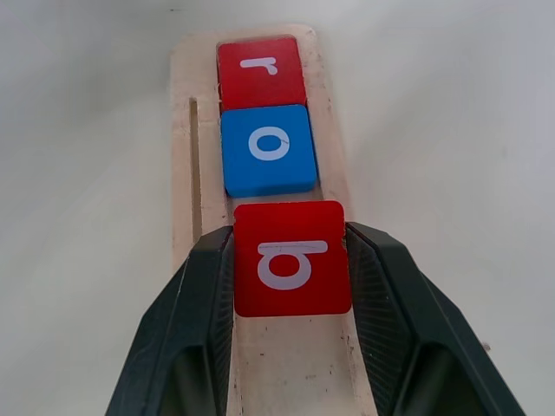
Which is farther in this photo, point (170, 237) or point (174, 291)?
point (170, 237)

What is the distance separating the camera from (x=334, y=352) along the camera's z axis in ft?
0.337

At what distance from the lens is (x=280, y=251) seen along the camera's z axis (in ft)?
0.315

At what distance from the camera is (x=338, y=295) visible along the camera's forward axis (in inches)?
3.70

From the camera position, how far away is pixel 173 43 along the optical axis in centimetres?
14.7

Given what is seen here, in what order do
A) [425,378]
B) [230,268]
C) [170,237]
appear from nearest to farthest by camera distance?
1. [425,378]
2. [230,268]
3. [170,237]

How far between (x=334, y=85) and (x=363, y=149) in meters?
0.031

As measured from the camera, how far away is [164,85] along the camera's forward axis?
0.143m

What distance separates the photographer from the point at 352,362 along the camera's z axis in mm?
101

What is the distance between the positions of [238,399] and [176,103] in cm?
10.2

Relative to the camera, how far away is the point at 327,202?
9.9 centimetres

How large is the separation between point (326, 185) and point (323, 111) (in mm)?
28

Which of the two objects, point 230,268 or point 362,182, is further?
point 362,182

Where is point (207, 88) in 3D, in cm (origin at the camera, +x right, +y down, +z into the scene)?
(-2.4, -4.4, 12.8)

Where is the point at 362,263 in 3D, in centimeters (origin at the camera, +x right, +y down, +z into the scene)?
(2.2, 1.3, 8.3)

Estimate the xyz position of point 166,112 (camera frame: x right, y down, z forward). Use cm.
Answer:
(-4.3, -3.9, 13.9)

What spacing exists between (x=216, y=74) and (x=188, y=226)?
0.059m

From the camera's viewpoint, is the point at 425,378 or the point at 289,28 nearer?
the point at 425,378

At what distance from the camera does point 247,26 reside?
0.149 m

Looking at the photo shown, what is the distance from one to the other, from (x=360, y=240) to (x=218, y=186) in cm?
5.3

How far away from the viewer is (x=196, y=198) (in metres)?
0.116

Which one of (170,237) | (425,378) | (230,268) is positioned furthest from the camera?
(170,237)
